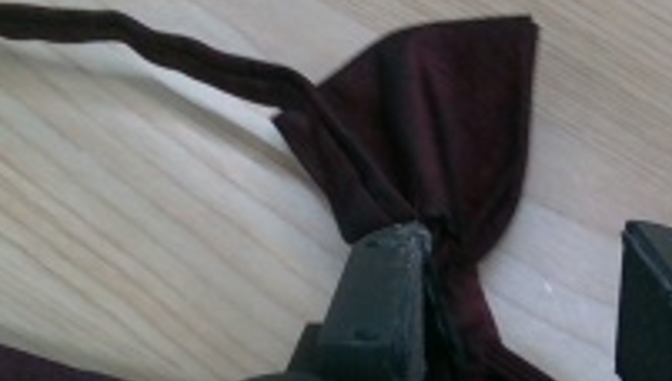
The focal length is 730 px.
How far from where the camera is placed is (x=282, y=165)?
166 mm

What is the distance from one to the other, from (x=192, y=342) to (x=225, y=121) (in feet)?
0.162

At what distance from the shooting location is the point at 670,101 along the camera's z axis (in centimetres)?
15.7

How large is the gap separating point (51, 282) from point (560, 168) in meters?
0.111

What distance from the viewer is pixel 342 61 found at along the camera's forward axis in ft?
0.564

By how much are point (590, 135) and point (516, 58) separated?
2.4 centimetres

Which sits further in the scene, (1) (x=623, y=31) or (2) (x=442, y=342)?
(1) (x=623, y=31)

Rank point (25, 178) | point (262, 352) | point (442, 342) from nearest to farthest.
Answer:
point (442, 342), point (262, 352), point (25, 178)

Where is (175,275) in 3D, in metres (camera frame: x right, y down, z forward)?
(-0.033, 0.018, 0.161)

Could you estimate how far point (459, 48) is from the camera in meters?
0.163

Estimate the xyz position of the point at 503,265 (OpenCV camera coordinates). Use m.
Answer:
(0.035, 0.016, 0.150)

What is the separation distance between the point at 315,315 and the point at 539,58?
0.253ft

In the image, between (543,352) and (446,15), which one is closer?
(543,352)

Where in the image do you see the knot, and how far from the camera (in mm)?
(449,262), 142 mm

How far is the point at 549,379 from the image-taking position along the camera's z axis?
0.134 metres

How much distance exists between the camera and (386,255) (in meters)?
0.093

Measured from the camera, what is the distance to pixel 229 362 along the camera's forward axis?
15.3 centimetres

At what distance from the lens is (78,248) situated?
0.545ft
